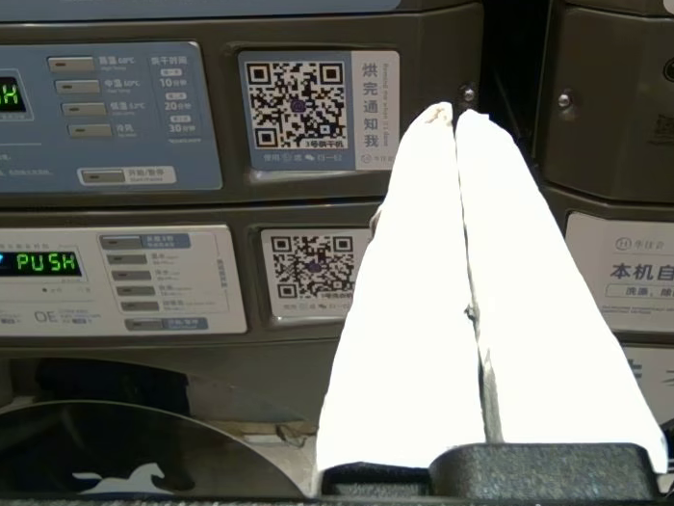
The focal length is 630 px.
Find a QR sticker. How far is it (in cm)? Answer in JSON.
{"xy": [295, 90], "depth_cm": 40.5}
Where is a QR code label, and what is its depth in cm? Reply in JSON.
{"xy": [312, 258], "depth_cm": 47.7}
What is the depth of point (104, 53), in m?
0.381
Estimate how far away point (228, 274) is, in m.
0.474
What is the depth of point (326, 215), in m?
0.453
